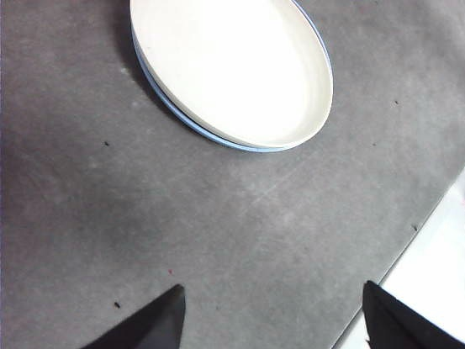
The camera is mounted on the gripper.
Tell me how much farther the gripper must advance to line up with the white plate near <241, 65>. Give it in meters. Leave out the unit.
0.297
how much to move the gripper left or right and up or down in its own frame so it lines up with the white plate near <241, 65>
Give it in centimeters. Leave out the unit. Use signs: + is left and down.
[+3.4, -6.6]
